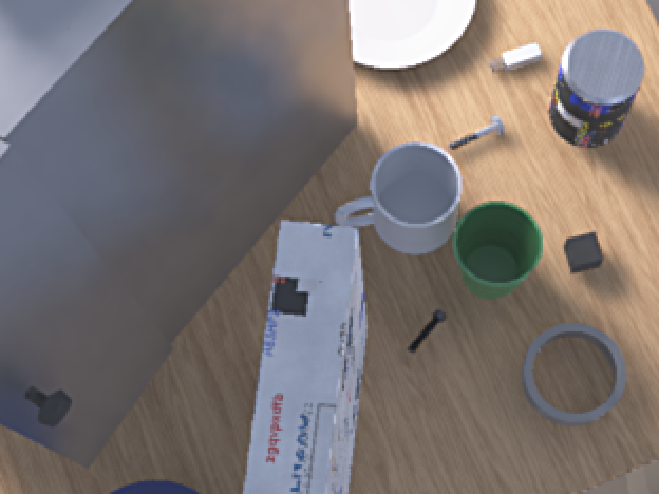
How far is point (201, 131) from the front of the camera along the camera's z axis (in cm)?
88.4

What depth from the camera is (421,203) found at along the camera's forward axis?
1.162 metres

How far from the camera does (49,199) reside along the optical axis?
2.423 ft

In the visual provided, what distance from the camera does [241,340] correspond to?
1.135 m

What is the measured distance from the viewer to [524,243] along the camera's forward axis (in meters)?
1.100

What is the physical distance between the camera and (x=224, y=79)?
2.819 ft

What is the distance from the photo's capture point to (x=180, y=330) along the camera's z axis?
3.729ft

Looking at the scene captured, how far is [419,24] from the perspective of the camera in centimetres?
121.8

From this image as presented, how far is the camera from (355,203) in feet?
3.591
